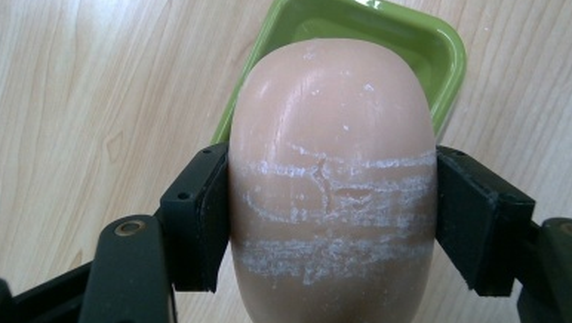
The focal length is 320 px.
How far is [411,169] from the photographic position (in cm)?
6.9

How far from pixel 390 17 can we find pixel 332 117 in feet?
0.31

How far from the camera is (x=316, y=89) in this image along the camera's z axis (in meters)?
0.07

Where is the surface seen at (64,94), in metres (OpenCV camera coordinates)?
(-0.148, -0.045, 0.218)

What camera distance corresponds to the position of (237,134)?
7.6cm

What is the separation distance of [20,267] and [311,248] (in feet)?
0.82

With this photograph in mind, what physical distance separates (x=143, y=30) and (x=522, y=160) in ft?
0.75

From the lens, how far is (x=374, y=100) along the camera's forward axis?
0.223ft

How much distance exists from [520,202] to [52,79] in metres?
0.27

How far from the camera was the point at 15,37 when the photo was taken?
0.752 ft

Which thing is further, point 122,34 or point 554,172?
point 122,34

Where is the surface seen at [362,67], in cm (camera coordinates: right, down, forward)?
(1.7, -2.1, 7.1)

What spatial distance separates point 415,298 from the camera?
0.259ft

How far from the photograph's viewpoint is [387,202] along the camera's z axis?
68 millimetres

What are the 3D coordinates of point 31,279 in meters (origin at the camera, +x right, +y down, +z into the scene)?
(-0.173, 0.080, 0.223)

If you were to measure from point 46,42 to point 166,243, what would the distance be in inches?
9.06

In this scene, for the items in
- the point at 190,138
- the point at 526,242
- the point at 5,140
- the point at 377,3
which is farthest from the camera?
the point at 5,140

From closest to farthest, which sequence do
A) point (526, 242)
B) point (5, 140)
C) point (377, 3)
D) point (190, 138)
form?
point (526, 242)
point (377, 3)
point (190, 138)
point (5, 140)

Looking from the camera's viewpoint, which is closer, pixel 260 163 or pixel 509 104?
pixel 260 163

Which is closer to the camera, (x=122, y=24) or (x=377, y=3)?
(x=377, y=3)

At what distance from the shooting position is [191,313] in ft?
0.64

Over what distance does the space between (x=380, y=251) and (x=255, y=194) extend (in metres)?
0.03

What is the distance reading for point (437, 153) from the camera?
0.08 metres
